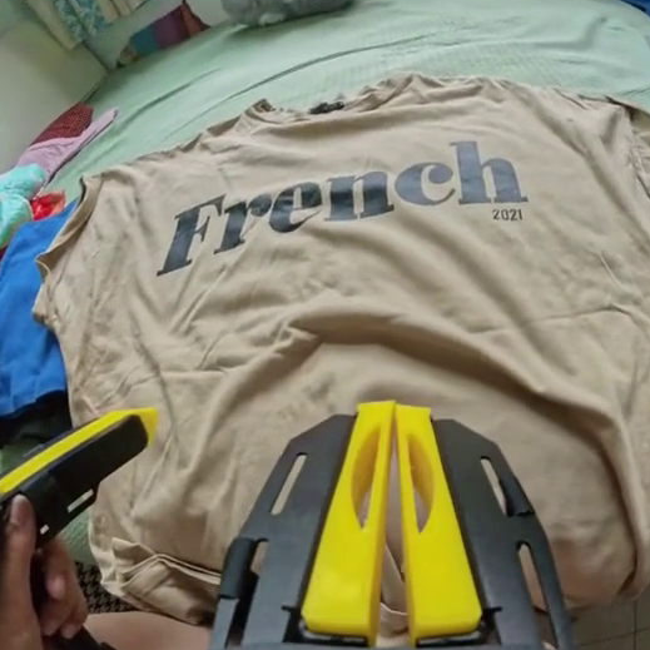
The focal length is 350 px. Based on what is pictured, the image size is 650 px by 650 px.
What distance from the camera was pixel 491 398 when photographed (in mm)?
195

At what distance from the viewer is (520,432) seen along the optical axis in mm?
179

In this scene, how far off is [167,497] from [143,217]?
0.32 m

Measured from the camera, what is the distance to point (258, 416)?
0.25 metres

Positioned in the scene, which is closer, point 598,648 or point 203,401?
point 203,401

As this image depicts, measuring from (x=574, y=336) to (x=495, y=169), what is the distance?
171 millimetres

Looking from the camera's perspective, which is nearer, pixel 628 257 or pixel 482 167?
pixel 628 257

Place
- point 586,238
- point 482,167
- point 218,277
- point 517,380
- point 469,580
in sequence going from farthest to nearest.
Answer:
point 218,277 > point 482,167 > point 586,238 > point 517,380 > point 469,580

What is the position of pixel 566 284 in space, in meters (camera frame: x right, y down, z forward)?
(0.165, -0.037, 0.209)

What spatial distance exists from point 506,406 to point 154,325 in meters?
0.32

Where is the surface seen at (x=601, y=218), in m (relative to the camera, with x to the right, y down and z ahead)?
(0.210, -0.100, 0.221)

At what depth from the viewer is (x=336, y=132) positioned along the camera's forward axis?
0.38m

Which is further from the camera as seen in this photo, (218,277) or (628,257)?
(218,277)

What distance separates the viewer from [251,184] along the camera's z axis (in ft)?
1.24

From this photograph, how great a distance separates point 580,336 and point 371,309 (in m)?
0.14

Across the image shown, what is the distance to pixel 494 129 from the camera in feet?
1.01

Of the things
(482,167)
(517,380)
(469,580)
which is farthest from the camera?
(482,167)

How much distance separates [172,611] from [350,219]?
372 mm

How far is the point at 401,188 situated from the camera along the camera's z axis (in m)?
0.30

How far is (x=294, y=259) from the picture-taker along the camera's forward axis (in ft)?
1.01

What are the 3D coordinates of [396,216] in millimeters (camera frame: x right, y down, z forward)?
(56, -93, 290)

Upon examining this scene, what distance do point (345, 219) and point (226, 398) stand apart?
17.8 centimetres

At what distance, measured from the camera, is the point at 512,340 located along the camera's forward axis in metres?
0.21
